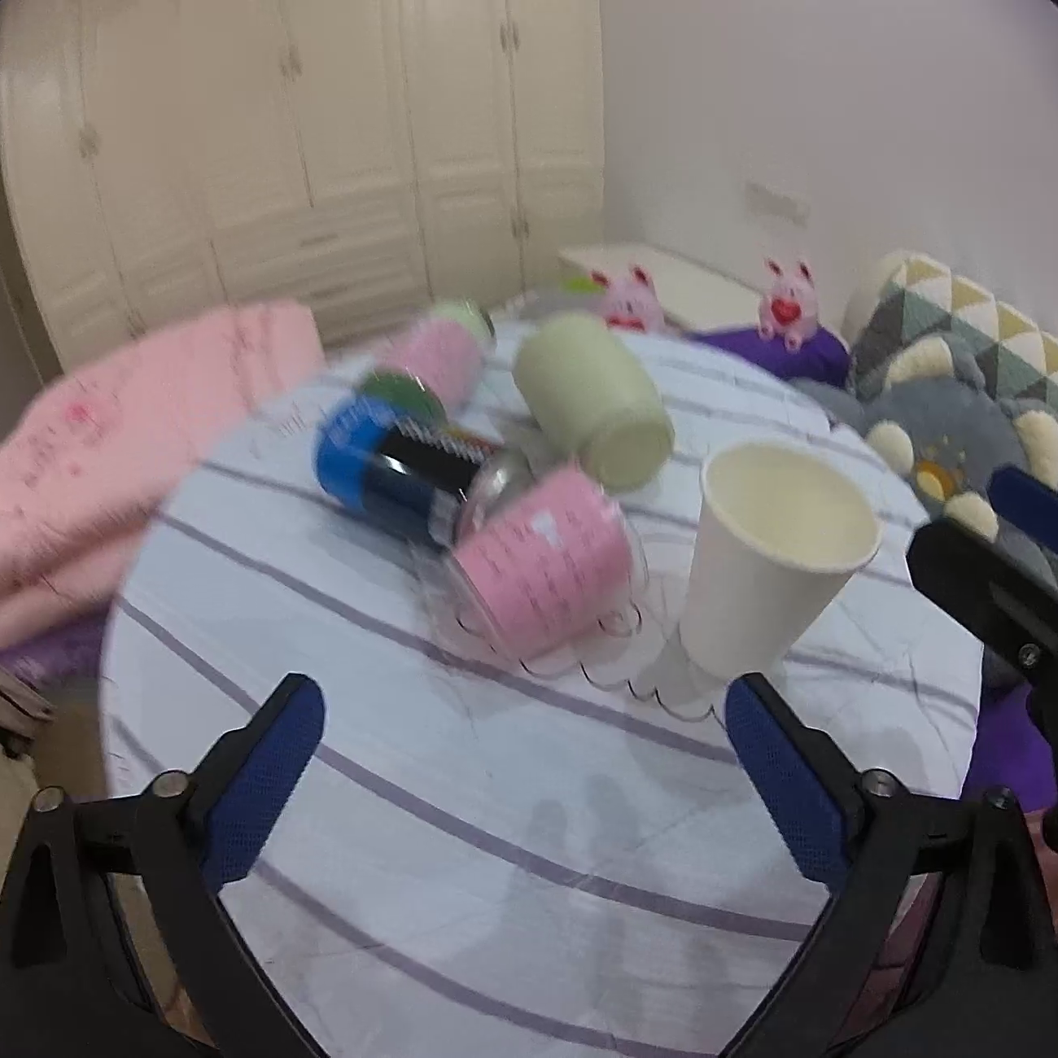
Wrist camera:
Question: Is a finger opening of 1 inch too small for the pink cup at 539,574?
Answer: Yes.

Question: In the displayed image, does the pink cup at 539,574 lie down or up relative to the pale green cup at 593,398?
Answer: Down.

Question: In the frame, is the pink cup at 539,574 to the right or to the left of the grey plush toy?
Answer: Left.

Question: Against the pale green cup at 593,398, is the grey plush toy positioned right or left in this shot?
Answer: Right.

